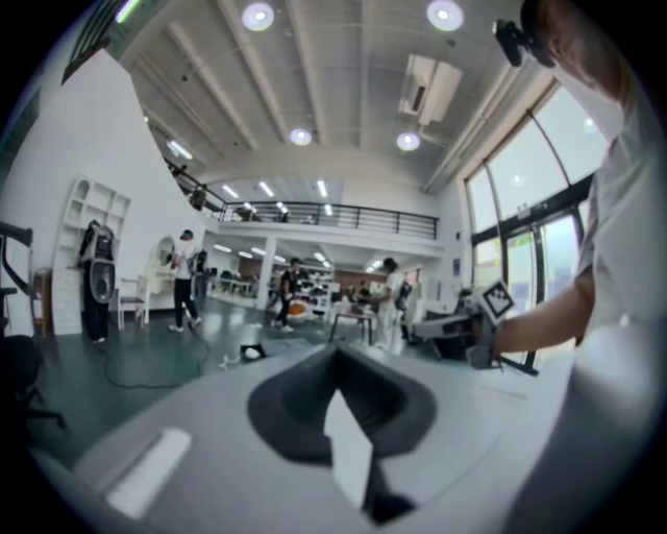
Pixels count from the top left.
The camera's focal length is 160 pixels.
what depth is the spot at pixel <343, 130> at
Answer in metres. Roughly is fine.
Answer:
Approximately 4.35 metres.
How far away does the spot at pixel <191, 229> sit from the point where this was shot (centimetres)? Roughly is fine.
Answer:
The spot at pixel <191, 229> sits about 267 centimetres away.
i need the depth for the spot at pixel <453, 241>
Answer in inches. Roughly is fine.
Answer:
The spot at pixel <453, 241> sits about 139 inches away.
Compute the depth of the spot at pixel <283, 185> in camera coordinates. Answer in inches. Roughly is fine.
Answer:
Maybe 275 inches.
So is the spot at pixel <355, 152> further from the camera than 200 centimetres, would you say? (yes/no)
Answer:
yes
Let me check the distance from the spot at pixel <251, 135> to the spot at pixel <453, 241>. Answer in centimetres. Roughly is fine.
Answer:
Roughly 778 centimetres.
